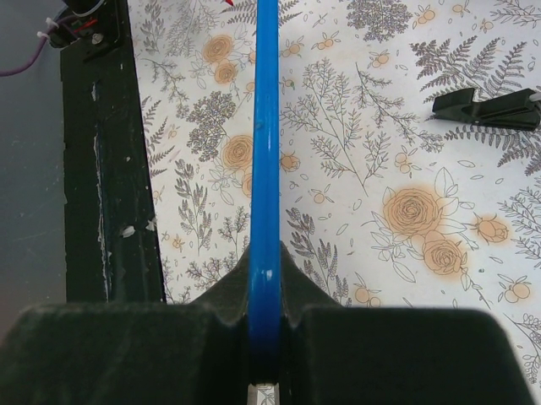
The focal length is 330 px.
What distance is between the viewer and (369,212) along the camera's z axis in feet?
0.904

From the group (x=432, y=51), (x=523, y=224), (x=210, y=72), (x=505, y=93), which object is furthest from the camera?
(x=210, y=72)

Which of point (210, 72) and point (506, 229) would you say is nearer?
point (506, 229)

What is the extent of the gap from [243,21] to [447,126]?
0.862ft

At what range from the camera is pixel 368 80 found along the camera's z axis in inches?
12.30

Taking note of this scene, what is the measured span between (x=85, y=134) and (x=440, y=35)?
41.9 centimetres

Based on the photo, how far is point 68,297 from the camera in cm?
35.5

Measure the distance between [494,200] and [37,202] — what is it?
0.495m

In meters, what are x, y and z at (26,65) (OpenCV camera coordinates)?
(-0.390, -0.226, 0.525)

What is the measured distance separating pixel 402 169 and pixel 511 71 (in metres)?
0.120

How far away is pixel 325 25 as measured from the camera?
1.145ft

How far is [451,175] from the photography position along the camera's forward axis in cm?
26.3

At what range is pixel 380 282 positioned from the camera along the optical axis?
257mm

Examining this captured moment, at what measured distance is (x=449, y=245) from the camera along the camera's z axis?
9.79 inches

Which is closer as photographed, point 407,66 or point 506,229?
point 506,229

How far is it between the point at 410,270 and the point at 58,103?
499 millimetres

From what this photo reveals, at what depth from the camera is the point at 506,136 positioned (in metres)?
0.257

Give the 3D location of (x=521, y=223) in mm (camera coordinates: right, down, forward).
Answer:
(181, 12, 237)

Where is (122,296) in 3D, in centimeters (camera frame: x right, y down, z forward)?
(-15.0, 9.1, 33.4)

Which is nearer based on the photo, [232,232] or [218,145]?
[232,232]

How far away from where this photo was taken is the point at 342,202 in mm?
286

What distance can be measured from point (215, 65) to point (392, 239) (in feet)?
0.907

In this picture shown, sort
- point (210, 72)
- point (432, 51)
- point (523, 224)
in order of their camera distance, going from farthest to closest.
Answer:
point (210, 72), point (432, 51), point (523, 224)
